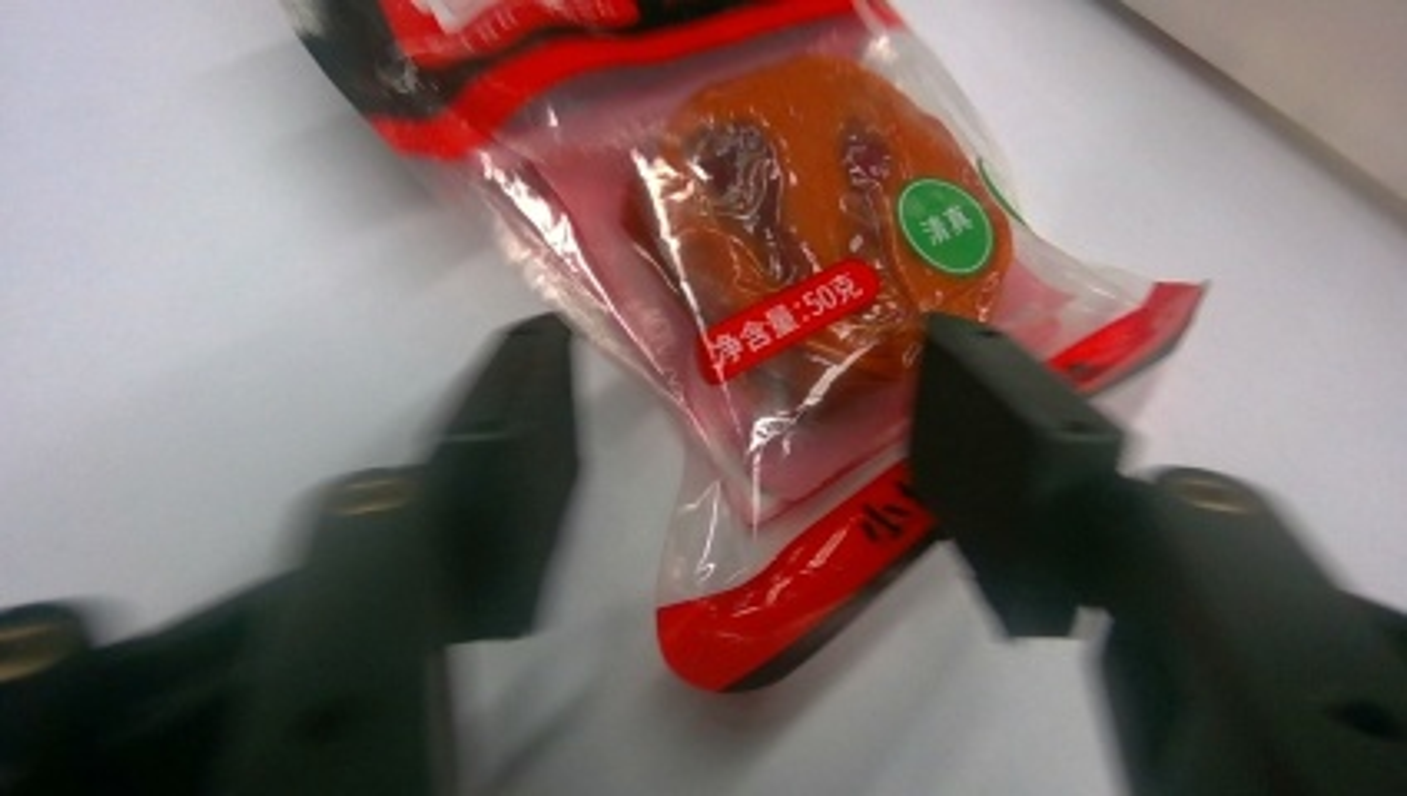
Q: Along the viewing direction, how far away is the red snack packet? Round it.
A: It's roughly 11 cm from the lens.
